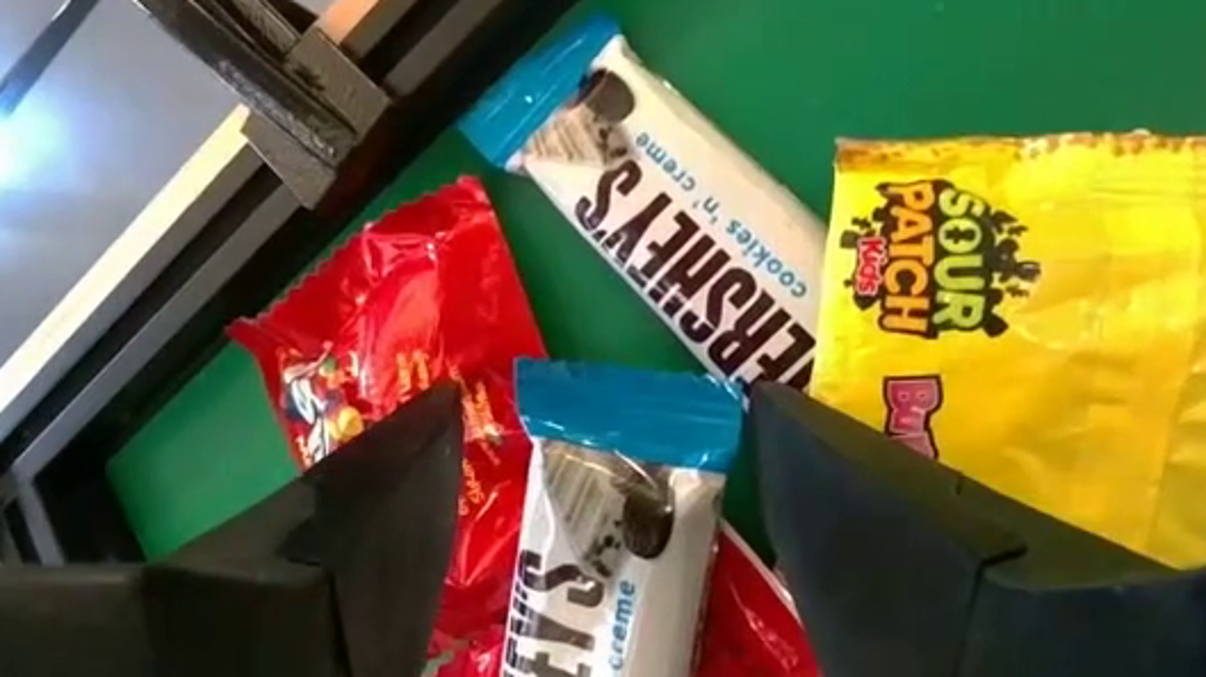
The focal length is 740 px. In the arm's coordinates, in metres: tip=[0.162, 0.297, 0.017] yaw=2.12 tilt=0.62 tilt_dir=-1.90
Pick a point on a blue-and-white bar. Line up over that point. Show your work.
Blue-and-white bar: pixel (591, 536)
Spot straight below the gripper: (621, 421)
Error right in the picture ≈ -0.006 m
Error up in the picture ≈ -0.017 m
Picture right, in the arm's axes = (cos(yaw), sin(yaw)) = (cos(2.12), sin(2.12)) = (-0.522, 0.853)
Picture up, in the arm's axes = (-sin(yaw), cos(yaw)) = (-0.853, -0.522)
Move = error right × picture right + error up × picture up = -0.006 × (-0.522, 0.853) + (-0.017) × (-0.853, -0.522) = (0.018, 0.004) m
Target = tip + move = (0.162, 0.297) + (0.018, 0.004) = (0.180, 0.301) m
Length of the move = √(0.018² + 0.004²) = 0.018 m
Lined up before moving (within 0.02 m)? 0.018 < 0.02, so yes
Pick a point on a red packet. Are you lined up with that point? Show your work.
Red packet: pixel (395, 343)
Spot straight below the gripper: (621, 421)
Error right in the picture ≈ -0.048 m
Error up in the picture ≈ 0.013 m
Picture right, in the arm's axes = (cos(yaw), sin(yaw)) = (cos(2.12), sin(2.12)) = (-0.522, 0.853)
Picture up, in the arm's axes = (-sin(yaw), cos(yaw)) = (-0.853, -0.522)
Move = error right × picture right + error up × picture up = -0.048 × (-0.522, 0.853) + 0.013 × (-0.853, -0.522) = (0.014, -0.048) m
Target = tip + move = (0.162, 0.297) + (0.014, -0.048) = (0.176, 0.249) m
Length of the move = √(0.014² + (-0.048)²) = 0.050 m
Lined up (within 0.02 m)? 0.050 ≥ 0.02, so no
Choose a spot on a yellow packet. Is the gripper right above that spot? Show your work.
Yellow packet: pixel (1058, 333)
Spot straight below the gripper: (621, 421)
Error right in the picture ≈ 0.059 m
Error up in the picture ≈ 0.012 m
Picture right, in the arm's axes = (cos(yaw), sin(yaw)) = (cos(2.12), sin(2.12)) = (-0.522, 0.853)
Picture up, in the arm's axes = (-sin(yaw), cos(yaw)) = (-0.853, -0.522)
Move = error right × picture right + error up × picture up = 0.059 × (-0.522, 0.853) + 0.012 × (-0.853, -0.522) = (-0.041, 0.044) m
Target = tip + move = (0.162, 0.297) + (-0.041, 0.044) = (0.121, 0.341) m
Length of the move = √((-0.041)² + 0.044²) = 0.060 m
Lined up (within 0.02 m)? 0.060 ≥ 0.02, so no
